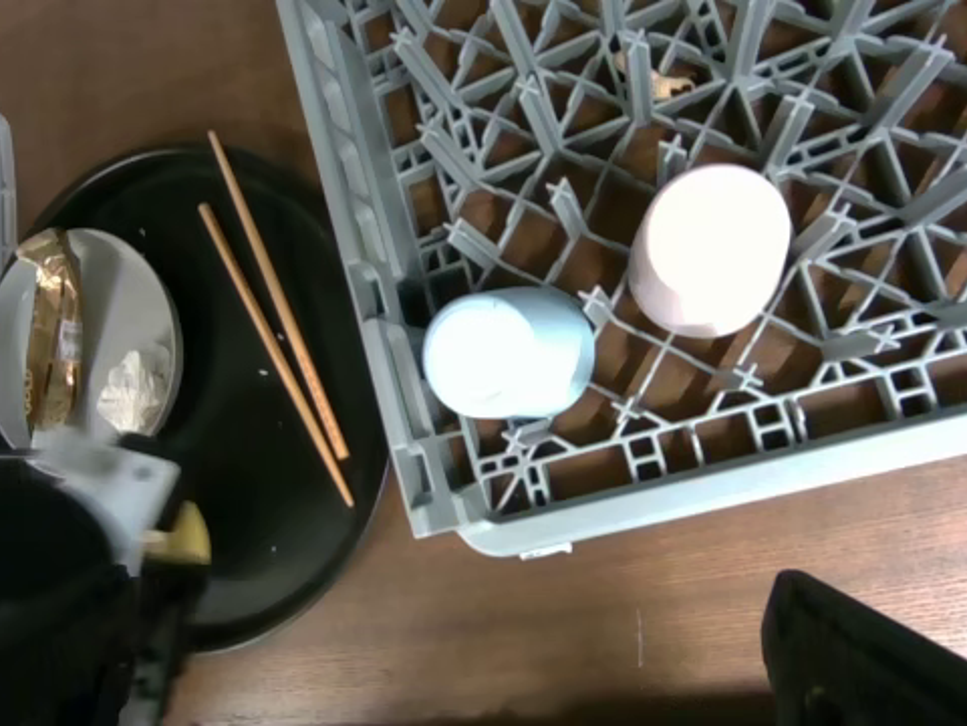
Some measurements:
Q: Tell me if the pale pink cup is wider than 100 mm. (yes/no)
A: No
Q: i need the depth for the pale pink cup
A: Around 271 mm
